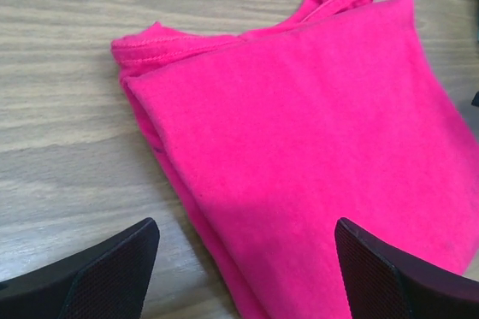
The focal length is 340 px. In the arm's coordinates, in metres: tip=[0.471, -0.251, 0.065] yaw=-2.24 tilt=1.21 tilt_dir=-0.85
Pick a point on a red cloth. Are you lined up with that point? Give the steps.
Red cloth: pixel (286, 128)
Spot straight below the gripper: (228, 232)
Offset right in the picture ≈ 0.032 m
Offset up in the picture ≈ 0.062 m
Picture right, in the arm's axes = (cos(yaw), sin(yaw)) = (cos(-2.24), sin(-2.24)) = (-0.620, -0.784)
Picture up, in the arm's axes = (-sin(yaw), cos(yaw)) = (0.784, -0.620)
Move = offset right × picture right + offset up × picture up = 0.032 × (-0.620, -0.784) + 0.062 × (0.784, -0.620) = (0.029, -0.064) m
Goal = tip + move = (0.471, -0.251) + (0.029, -0.064) = (0.500, -0.315) m
Distance to move = √(0.029² + (-0.064)²) = 0.070 m
Lined up (within 0.02 m)? 0.070 ≥ 0.02, so no
